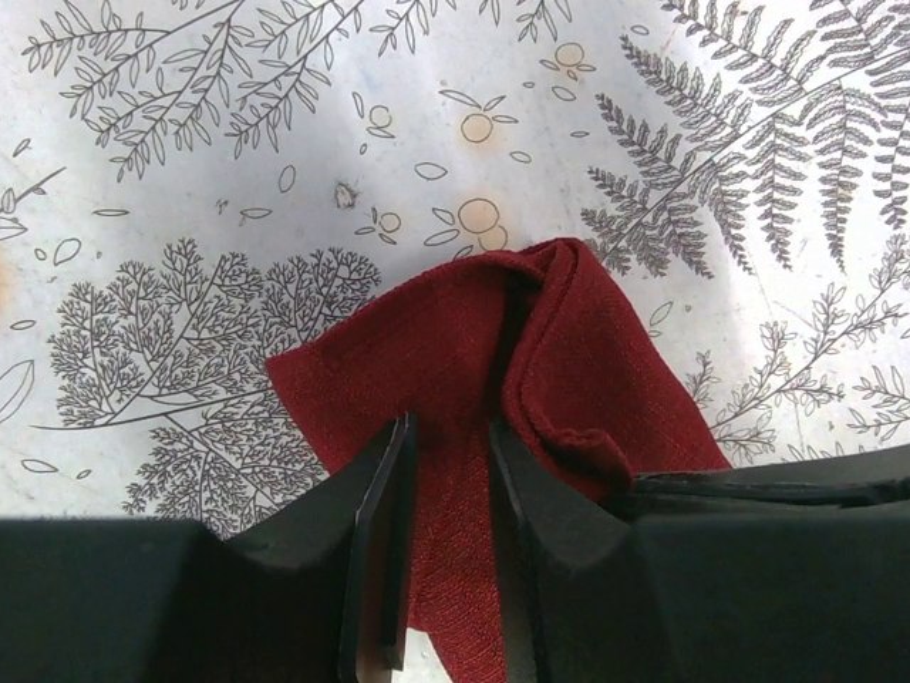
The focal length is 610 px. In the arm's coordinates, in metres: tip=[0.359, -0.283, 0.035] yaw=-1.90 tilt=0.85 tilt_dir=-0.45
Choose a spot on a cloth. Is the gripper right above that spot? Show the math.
Cloth: pixel (506, 335)
Where the gripper would land: (445, 420)
Gap right in the image ≈ 0.016 m
Gap up in the image ≈ 0.022 m
Image right, in the arm's axes = (cos(yaw), sin(yaw)) = (cos(-1.90), sin(-1.90)) = (-0.323, -0.946)
Image up, in the arm's axes = (-sin(yaw), cos(yaw)) = (0.946, -0.323)
Move = gap right × image right + gap up × image up = 0.016 × (-0.323, -0.946) + 0.022 × (0.946, -0.323) = (0.016, -0.022) m
Goal = tip + move = (0.359, -0.283) + (0.016, -0.022) = (0.375, -0.305) m
Distance to move = √(0.016² + (-0.022)²) = 0.027 m
Lined up (within 0.02 m)? 0.027 ≥ 0.02, so no
